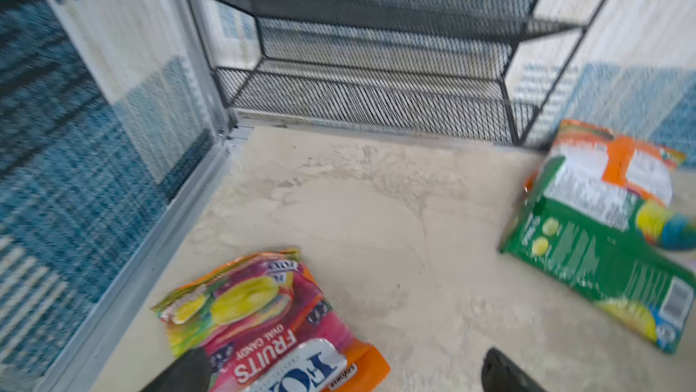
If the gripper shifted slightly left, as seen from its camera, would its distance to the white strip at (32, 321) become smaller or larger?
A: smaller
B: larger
A: smaller
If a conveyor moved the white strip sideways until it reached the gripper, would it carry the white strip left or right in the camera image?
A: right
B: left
A: right
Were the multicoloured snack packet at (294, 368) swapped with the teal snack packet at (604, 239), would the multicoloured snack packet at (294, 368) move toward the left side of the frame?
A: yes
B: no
B: no
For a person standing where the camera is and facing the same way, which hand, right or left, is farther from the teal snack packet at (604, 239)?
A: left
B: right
A: left
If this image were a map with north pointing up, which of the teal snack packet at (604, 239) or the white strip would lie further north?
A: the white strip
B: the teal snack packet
B: the teal snack packet
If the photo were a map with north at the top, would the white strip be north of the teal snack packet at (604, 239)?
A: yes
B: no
B: no
